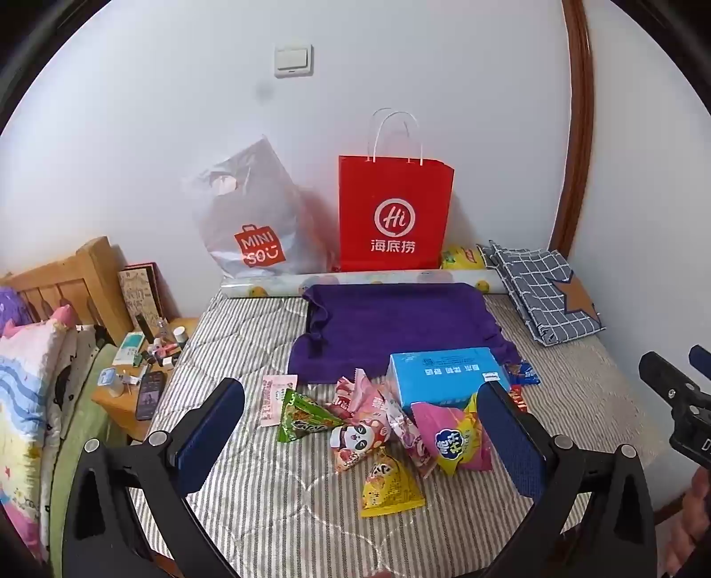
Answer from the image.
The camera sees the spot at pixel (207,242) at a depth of 52 cm.
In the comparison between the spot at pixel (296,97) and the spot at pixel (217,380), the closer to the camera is the spot at pixel (217,380).
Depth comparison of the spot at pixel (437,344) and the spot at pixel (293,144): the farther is the spot at pixel (293,144).
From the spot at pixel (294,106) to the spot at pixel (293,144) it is 10 cm.
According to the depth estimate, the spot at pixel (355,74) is 46 cm from the camera.
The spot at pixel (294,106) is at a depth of 49 cm.
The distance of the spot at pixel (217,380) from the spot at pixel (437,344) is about 37 cm.
